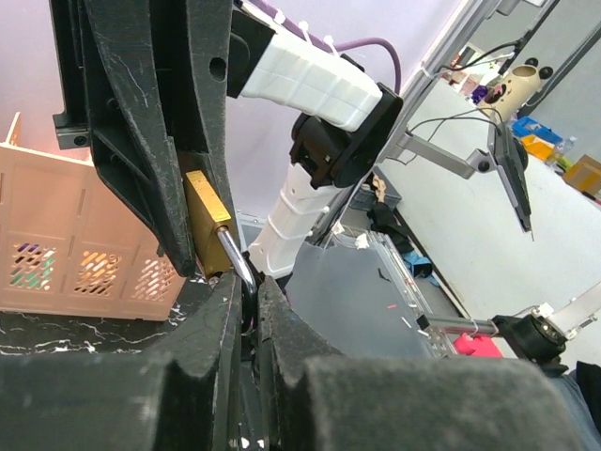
**Tell me how far into the scene point column 215, row 311 sits, measured from the camera.
(A) 254 millimeters (B) 160 millimeters (C) 101 millimeters**
(C)

**For this image, determine the depth of point column 453, row 77.
(A) 11149 millimeters (B) 3081 millimeters (C) 1619 millimeters (D) 5861 millimeters**
(B)

**Depth-wise, which is further back, point column 25, row 80 or point column 467, row 150?
(A) point column 25, row 80 (B) point column 467, row 150**
(B)

**Depth to point column 308, row 279, please.
(A) 1914 millimeters (B) 425 millimeters (C) 902 millimeters**
(C)

**the camera and point column 134, row 311 less than 300 millimeters apart?
(A) No (B) Yes**
(A)

**Find the distance between point column 260, row 268 and the camera.
(A) 626 millimeters (B) 314 millimeters**
(A)

